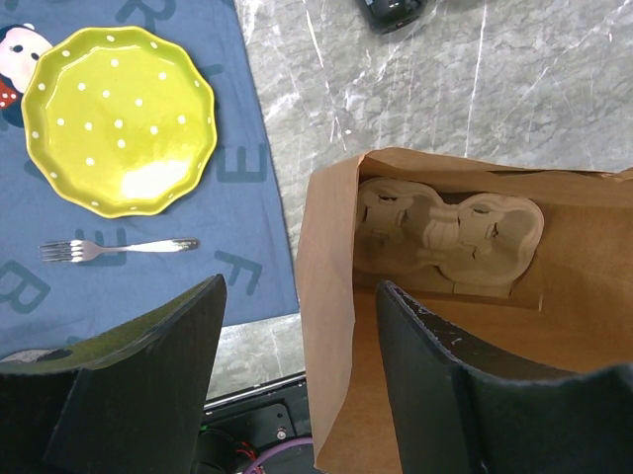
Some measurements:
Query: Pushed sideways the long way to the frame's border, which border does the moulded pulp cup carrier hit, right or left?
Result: left
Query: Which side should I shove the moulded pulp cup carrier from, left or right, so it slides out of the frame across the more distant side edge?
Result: right
